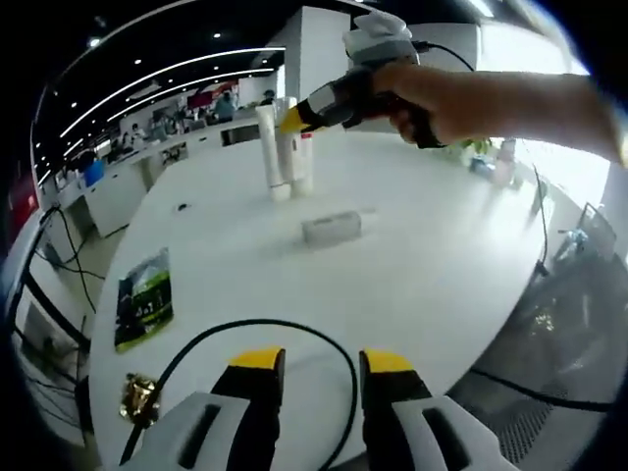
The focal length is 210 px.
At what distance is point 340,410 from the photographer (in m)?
0.136

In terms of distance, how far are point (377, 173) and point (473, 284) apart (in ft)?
1.293

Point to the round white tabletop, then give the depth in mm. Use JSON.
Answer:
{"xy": [412, 265], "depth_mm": 263}

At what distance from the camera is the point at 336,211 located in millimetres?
359

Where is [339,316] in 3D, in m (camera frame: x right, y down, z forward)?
(0.016, 0.062, 0.207)

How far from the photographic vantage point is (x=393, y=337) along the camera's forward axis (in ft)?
0.614

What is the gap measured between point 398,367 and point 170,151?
16.385 feet

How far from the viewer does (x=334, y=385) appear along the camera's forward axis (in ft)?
0.504

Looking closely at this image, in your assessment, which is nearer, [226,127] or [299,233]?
[299,233]

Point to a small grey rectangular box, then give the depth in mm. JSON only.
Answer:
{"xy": [331, 227], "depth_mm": 281}

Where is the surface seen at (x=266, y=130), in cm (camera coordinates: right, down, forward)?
(-9.5, -21.0, 29.3)

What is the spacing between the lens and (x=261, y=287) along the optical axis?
0.233 meters

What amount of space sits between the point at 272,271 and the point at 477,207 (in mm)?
511

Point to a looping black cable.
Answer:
(334,343)

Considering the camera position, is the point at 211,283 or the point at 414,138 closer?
the point at 414,138

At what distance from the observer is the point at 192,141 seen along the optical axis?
1.670 meters

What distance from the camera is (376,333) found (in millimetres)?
192

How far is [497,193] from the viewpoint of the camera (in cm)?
54.1

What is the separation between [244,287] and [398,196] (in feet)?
1.168

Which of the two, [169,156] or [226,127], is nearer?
[226,127]
